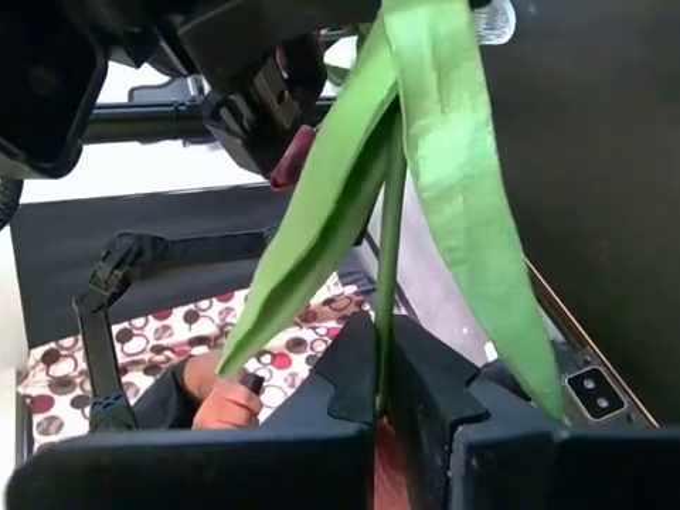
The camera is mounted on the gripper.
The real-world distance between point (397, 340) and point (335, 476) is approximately 2 in.
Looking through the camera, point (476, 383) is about 3 in away.
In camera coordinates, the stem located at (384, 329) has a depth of 4 in.
